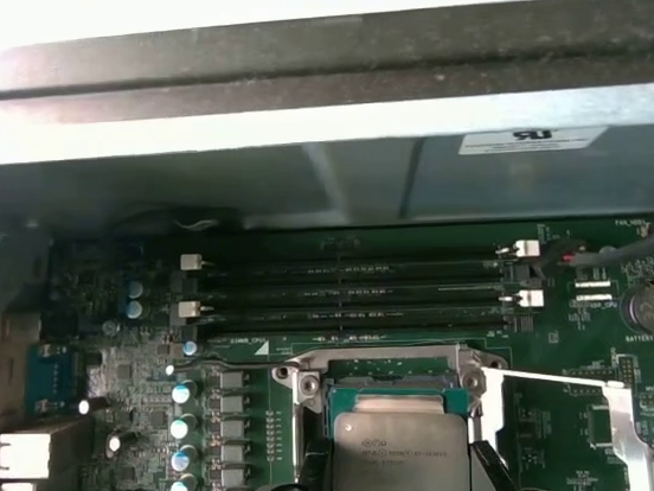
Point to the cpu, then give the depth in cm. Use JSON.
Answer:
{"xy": [397, 465], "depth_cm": 13.8}

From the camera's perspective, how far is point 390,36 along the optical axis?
6.6cm

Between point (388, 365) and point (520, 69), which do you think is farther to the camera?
point (388, 365)

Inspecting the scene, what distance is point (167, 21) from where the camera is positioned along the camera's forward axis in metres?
0.260

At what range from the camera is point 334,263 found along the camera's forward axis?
213mm

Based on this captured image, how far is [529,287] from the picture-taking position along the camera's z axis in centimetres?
19.4

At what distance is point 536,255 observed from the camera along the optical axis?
0.619 feet

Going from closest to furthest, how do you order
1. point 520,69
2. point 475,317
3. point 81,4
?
point 520,69
point 475,317
point 81,4

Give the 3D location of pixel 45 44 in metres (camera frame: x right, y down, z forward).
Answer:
(-0.043, -0.031, 0.073)

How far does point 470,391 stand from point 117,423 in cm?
16.0

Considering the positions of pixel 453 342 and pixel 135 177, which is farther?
pixel 453 342

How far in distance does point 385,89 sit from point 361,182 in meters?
0.071

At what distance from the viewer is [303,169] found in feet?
0.447

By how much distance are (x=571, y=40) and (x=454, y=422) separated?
0.111 m

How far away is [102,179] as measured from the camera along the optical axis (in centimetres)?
14.6

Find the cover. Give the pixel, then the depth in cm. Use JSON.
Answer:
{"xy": [624, 425], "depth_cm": 14.5}

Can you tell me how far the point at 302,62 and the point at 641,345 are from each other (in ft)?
0.663

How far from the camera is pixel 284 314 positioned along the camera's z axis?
214 mm

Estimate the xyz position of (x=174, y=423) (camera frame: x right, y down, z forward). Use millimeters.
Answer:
(-66, 78, 207)
